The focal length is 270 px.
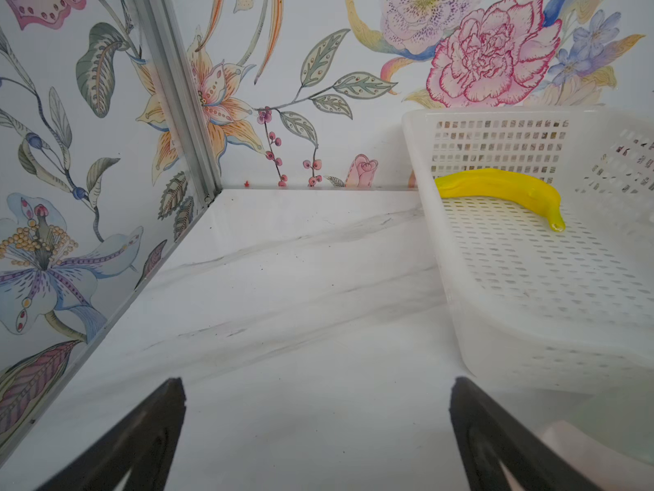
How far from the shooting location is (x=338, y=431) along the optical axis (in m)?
0.19

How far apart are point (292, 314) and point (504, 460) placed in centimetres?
20.5

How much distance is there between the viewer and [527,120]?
39.0cm

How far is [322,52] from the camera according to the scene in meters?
0.38

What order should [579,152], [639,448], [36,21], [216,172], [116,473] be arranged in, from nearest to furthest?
[116,473] < [639,448] < [36,21] < [579,152] < [216,172]

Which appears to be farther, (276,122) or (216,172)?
(216,172)

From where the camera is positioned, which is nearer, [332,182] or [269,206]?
[269,206]

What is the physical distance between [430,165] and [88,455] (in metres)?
0.45

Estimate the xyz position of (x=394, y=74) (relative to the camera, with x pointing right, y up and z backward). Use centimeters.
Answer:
(9.5, 22.9, -39.0)

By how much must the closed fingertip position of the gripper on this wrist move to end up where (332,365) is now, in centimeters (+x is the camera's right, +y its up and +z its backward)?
(0.8, -4.1, -12.8)

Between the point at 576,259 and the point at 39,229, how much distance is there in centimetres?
53.0

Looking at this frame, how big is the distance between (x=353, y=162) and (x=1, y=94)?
401 mm

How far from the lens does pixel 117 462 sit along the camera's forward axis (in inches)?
2.53

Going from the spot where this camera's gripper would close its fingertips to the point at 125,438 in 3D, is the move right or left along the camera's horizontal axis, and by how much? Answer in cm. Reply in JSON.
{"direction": "left", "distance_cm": 4.6}

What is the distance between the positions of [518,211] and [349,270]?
240 millimetres

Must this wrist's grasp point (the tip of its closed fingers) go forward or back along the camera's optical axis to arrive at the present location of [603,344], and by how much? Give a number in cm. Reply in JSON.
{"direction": "forward", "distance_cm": 2.1}

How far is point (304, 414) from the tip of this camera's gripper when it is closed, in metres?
0.12

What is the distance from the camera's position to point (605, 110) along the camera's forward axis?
1.125ft

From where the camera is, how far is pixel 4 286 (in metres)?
0.23

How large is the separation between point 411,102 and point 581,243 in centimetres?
26.7

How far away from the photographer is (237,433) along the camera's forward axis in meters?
0.19

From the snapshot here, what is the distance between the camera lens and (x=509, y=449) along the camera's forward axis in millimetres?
71

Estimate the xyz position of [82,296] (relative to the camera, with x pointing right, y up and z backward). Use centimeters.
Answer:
(-26.9, -5.2, -29.3)

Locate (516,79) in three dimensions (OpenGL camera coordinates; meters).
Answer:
(0.261, 0.215, -0.383)

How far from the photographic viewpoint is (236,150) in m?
0.47

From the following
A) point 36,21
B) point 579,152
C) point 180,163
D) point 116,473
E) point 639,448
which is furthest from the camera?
point 180,163
